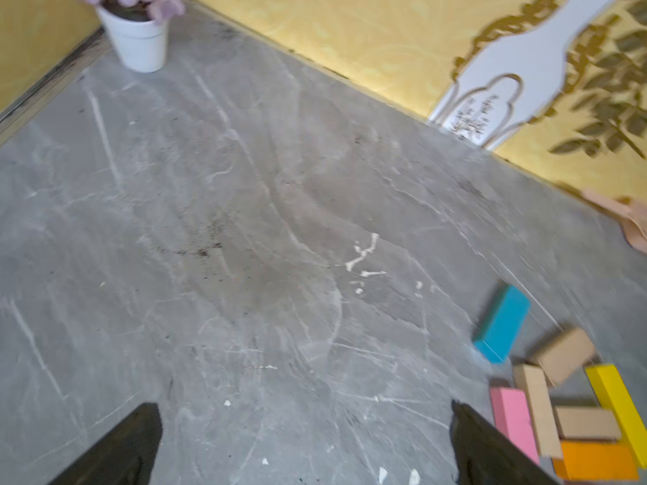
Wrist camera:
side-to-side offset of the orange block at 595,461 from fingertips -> 28.4 cm to the right
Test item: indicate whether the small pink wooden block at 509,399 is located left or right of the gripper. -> Right
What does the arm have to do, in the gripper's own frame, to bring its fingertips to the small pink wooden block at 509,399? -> 20.2 cm to the right, 16.2 cm down, 13.4 cm forward
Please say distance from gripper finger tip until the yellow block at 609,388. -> 41.9 cm
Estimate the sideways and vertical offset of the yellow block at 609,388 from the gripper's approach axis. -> 33.9 cm to the right, 18.4 cm down
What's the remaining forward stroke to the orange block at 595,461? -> 10.8 cm
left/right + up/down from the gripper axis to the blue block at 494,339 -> 20.3 cm to the right, 12.9 cm down
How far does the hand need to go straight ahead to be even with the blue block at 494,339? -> 17.7 cm
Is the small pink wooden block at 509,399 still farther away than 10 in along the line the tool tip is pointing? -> No
